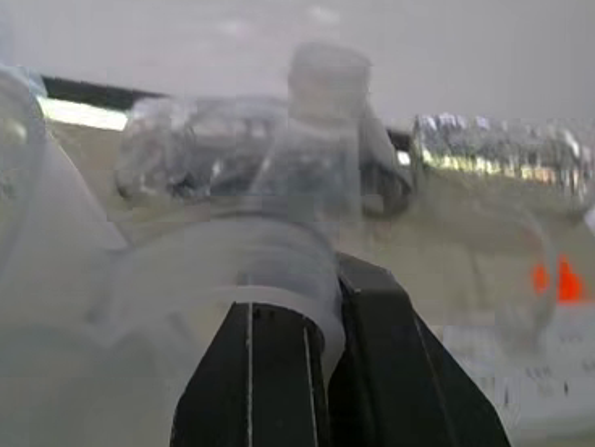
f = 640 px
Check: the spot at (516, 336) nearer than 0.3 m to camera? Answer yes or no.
No

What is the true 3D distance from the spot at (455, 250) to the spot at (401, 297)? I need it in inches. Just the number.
18.4

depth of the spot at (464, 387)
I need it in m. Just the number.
0.068

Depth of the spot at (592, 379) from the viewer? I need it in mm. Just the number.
391

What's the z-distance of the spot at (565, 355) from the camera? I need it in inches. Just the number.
15.9

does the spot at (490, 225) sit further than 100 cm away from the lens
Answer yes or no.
No

